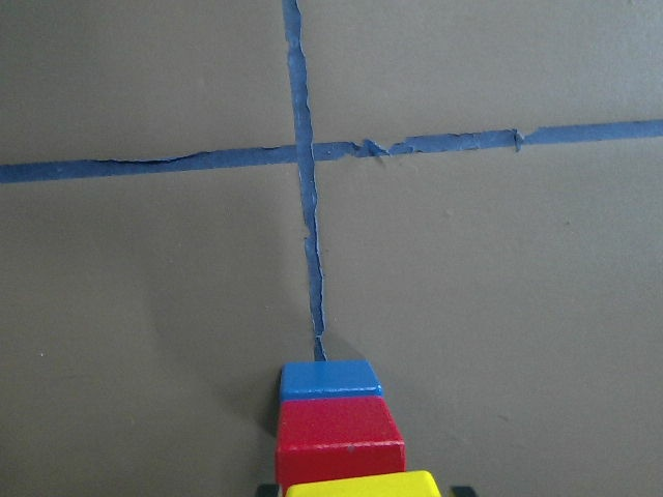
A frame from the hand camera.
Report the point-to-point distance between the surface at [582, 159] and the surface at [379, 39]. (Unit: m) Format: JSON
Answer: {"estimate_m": 0.140}
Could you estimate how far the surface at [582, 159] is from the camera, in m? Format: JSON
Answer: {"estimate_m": 0.289}
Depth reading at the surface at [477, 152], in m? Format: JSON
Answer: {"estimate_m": 0.283}
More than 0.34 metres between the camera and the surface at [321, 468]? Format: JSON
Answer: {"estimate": false}
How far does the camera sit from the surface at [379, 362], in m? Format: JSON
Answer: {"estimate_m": 0.283}
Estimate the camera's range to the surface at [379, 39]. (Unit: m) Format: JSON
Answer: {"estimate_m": 0.276}
